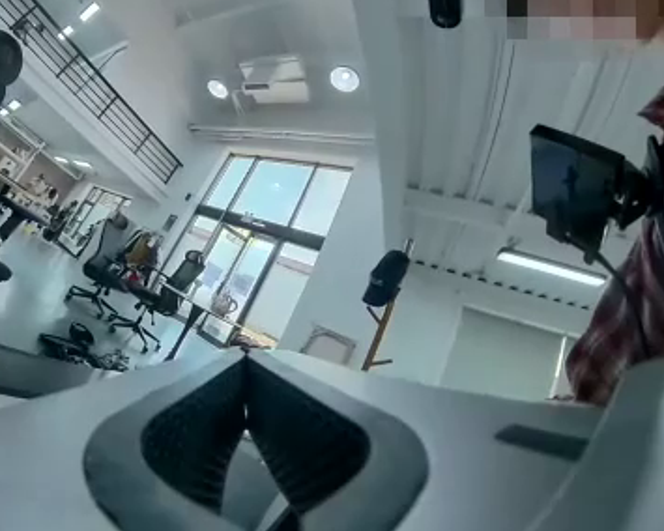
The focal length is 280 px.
Looking at pixel (40, 287) and pixel (429, 339), the one further back is pixel (429, 339).
Going straight from pixel (429, 339) to pixel (109, 148) covers 6.73 m.
Of pixel (173, 176) and pixel (111, 326), the camera is farther from pixel (173, 176).
The camera sees pixel (266, 202) at a depth of 5.73 m.
